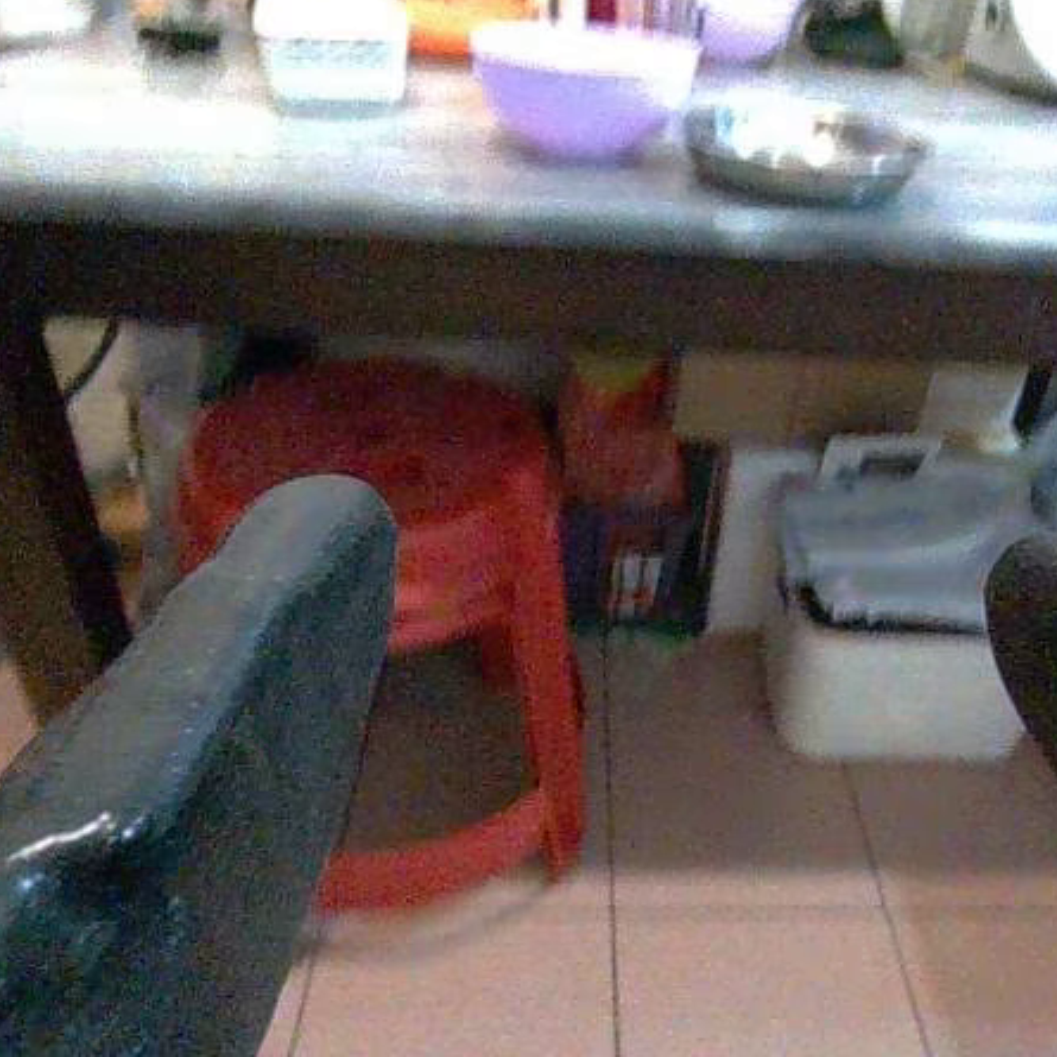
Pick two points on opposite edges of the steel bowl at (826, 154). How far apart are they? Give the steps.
True size ≈ 13.3 cm
Edge pixels: (688, 135), (916, 167)
Size in the image = √((916 − 688)² + (167 − 135)²) = 230 px
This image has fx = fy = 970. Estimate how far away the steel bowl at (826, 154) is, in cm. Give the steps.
Depth = focal length × true size / size in the image = 970 × 13.3 / 230 = 56.1 cm
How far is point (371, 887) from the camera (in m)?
0.839
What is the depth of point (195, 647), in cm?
6.7
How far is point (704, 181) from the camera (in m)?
0.573
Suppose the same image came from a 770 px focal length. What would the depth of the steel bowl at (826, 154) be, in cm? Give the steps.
Depth = focal length × true size / size in the image = 770 × 13.3 / 230 = 44.5 cm
